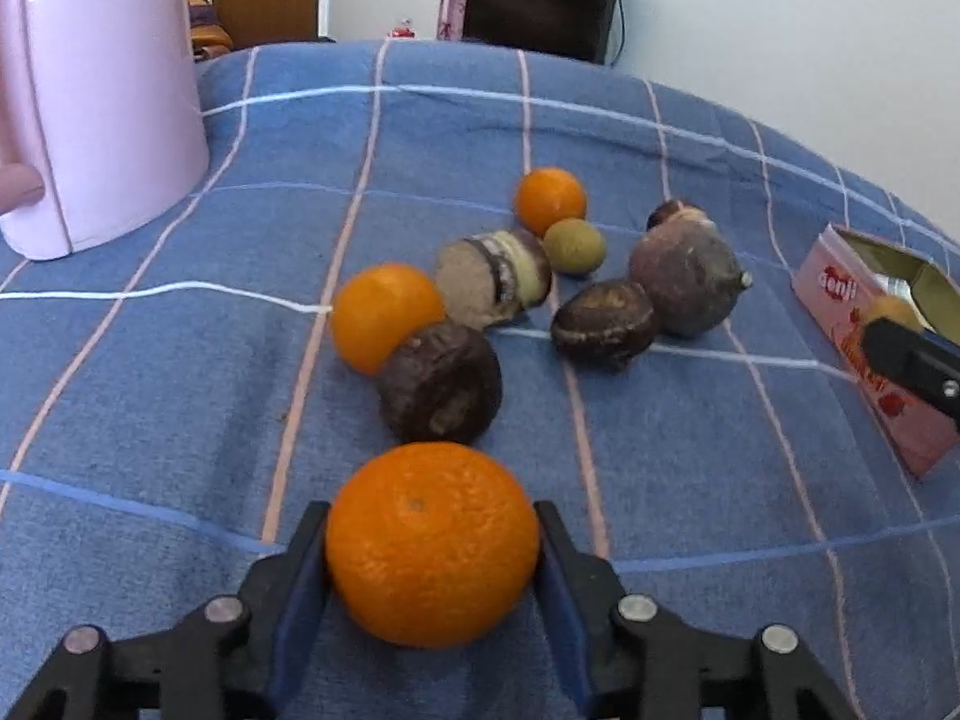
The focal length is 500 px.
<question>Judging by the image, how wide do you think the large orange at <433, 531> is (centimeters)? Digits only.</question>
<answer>4.4</answer>
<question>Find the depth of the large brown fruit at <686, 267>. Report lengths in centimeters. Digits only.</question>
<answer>16.9</answer>
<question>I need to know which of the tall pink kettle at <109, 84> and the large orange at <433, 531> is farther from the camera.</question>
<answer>tall pink kettle</answer>
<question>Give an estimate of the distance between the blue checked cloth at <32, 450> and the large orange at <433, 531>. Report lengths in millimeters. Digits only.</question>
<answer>132</answer>
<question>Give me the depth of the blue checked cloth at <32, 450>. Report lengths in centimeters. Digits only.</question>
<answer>12.1</answer>
